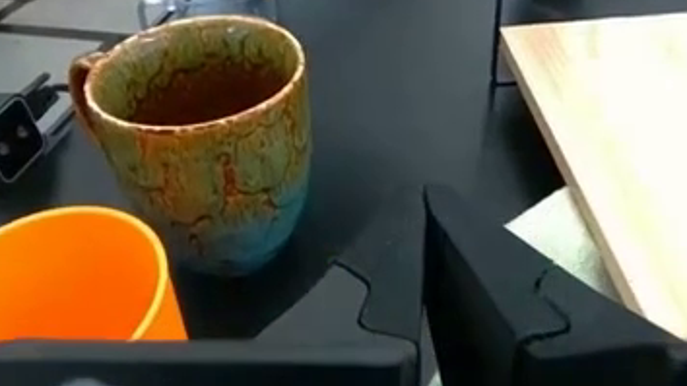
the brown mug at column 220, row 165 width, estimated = 9.0 centimeters
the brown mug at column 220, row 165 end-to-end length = 13.0 centimeters
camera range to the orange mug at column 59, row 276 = 25.8 centimeters
